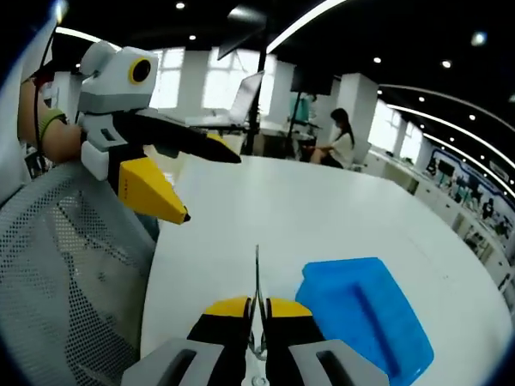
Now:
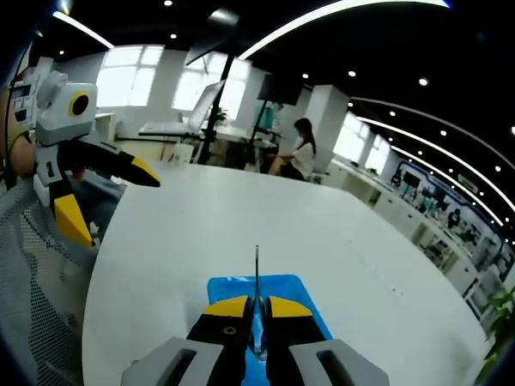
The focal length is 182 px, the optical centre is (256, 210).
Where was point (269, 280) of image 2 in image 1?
[355, 264]
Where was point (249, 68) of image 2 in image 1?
[275, 61]
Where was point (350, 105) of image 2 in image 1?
[379, 92]
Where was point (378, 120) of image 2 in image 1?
[409, 107]
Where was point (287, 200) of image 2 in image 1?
[340, 188]
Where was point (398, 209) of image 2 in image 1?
[436, 199]
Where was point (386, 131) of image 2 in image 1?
[417, 118]
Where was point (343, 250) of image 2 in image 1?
[400, 236]
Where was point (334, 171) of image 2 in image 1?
[371, 162]
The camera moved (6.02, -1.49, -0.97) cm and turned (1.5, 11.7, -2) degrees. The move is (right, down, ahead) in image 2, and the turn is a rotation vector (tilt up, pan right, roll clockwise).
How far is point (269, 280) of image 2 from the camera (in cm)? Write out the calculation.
Match in image 1: (355, 264)
Lens distortion: too large to triangulate
Depth ~ 22.0 cm
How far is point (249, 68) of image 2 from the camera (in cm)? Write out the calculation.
Match in image 1: (275, 61)
Lens distortion: too large to triangulate
Depth ~ 331.1 cm
